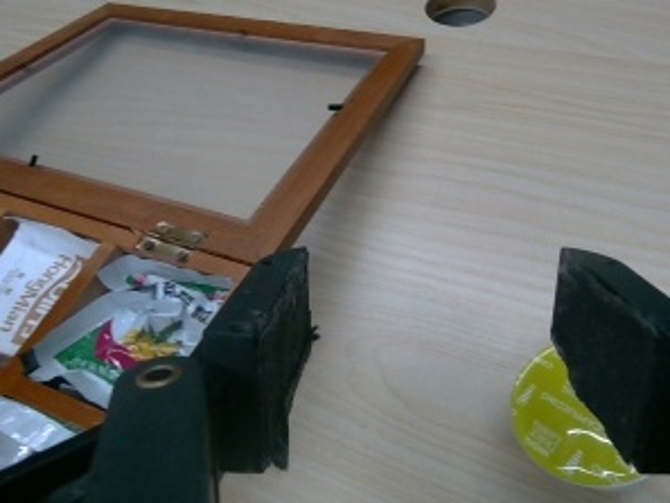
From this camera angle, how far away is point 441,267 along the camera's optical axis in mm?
228

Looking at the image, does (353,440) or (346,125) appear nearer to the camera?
(353,440)

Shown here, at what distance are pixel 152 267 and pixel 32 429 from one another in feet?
0.215

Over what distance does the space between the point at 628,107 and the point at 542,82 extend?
5.1cm

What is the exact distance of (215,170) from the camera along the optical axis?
11.50 inches

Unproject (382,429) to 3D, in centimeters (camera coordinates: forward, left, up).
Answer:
(19.4, -1.9, -7.1)

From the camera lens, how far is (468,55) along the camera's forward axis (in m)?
0.306

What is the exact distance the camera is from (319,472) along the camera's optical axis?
0.627 ft

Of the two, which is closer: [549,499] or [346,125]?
[549,499]

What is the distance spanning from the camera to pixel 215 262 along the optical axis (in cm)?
19.0

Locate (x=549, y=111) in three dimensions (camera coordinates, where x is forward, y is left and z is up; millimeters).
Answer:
(266, -122, 80)

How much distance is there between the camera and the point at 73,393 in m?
0.176

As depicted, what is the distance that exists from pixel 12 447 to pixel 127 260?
0.073 metres

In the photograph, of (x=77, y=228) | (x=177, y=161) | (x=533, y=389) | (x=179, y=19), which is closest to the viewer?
(x=533, y=389)

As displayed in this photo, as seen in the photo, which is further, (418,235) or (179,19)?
(179,19)

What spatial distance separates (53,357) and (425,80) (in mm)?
242

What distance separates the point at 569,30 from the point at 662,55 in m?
0.058

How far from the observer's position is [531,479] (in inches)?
6.77

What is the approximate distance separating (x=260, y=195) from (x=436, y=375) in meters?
0.138

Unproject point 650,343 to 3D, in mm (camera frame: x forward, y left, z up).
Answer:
(64, -45, -13)

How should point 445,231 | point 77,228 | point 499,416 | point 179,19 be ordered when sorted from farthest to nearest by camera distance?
point 179,19, point 445,231, point 77,228, point 499,416

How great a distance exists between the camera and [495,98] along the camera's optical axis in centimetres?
28.1

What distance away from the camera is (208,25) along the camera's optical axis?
13.80 inches
